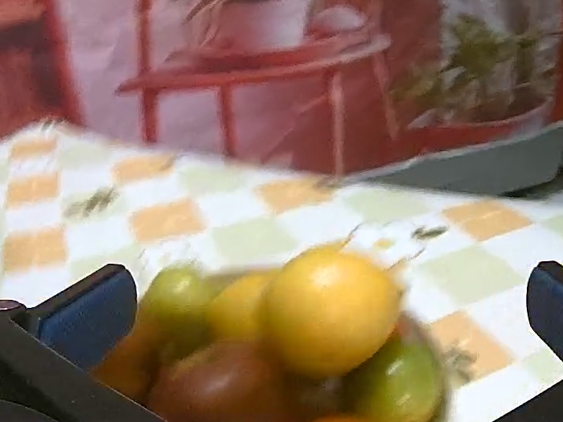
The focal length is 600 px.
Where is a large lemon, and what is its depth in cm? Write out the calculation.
Pixel: (330, 306)
Edges: (275, 350), (383, 269)
Apparent span = sqrt((383 - 275)^2 + (350 - 269)^2) = 135 px
Physical span: about 5.7 cm
Depth = focal length * physical span / apparent span = 600 * 5.7 / 135 = 25.3 cm
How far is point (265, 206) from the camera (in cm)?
48.6
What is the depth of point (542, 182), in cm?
133.1
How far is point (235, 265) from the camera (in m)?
0.41
